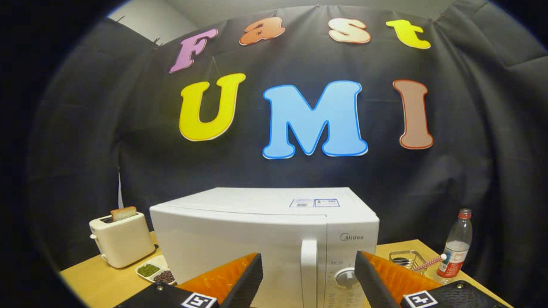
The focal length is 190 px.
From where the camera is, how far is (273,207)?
287 mm

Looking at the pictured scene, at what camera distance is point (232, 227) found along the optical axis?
0.242m

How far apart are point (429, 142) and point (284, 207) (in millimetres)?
565

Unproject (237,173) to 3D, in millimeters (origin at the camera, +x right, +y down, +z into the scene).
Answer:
(-131, 75, 671)

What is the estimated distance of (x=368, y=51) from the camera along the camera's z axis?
600 mm

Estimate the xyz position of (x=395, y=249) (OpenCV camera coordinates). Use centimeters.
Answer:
(34.9, 31.8, 42.2)

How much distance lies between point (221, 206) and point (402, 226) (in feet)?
1.856

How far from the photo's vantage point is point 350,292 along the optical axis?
0.200 meters

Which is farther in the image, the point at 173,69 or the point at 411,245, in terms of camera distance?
the point at 173,69

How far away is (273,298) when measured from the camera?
8.96 inches

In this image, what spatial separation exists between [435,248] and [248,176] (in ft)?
2.483

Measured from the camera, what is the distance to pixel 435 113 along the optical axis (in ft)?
1.643

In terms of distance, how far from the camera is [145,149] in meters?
0.763

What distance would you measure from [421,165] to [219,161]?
0.703 meters

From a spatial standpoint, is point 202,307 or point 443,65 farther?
point 443,65

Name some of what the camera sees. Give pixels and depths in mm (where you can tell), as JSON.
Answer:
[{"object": "small white dish", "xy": [154, 270]}, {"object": "small wire basket", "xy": [407, 259]}, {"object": "white microwave", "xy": [264, 248], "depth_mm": 229}, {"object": "cream toaster", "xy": [121, 239]}, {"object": "clear bottle", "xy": [455, 248]}, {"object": "round dial", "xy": [347, 278], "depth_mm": 198}]

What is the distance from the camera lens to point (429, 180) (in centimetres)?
48.0

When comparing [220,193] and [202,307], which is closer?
[202,307]
